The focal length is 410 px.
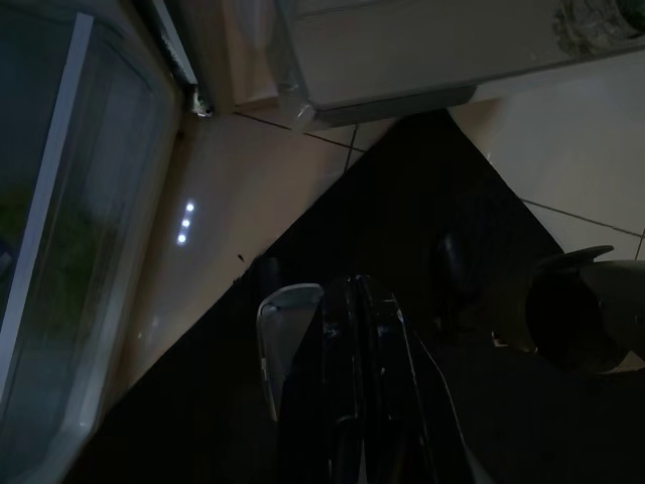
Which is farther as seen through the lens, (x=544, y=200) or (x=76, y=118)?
(x=544, y=200)

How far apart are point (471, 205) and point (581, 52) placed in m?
0.428

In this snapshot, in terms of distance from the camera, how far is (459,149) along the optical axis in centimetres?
68.8

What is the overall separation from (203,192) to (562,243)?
65.3 cm

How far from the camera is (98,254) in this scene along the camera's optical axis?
1.660ft

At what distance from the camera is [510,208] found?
0.714 metres

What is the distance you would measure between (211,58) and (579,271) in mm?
404

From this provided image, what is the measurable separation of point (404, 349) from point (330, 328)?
0.015m

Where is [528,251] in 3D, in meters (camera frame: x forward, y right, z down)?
(0.718, 0.369, 0.016)

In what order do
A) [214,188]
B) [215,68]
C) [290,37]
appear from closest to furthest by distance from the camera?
1. [290,37]
2. [215,68]
3. [214,188]

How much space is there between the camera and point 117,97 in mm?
423

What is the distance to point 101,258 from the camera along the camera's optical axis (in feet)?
1.702

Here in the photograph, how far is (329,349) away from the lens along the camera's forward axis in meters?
0.076

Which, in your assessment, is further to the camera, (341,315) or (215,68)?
(215,68)

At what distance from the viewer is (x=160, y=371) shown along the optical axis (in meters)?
0.638

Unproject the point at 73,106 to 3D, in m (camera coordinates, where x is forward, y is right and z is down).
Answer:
(0.332, -0.208, -0.113)

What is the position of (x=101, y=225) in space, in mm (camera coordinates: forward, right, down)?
(489, -271, -21)

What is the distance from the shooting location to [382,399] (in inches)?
2.66

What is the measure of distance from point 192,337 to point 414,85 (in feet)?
1.712

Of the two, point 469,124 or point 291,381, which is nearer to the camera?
point 291,381

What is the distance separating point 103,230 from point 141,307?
7.42 inches

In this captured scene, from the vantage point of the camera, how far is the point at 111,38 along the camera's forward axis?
0.371 m

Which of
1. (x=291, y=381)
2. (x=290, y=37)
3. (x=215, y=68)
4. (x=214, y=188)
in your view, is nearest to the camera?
(x=291, y=381)
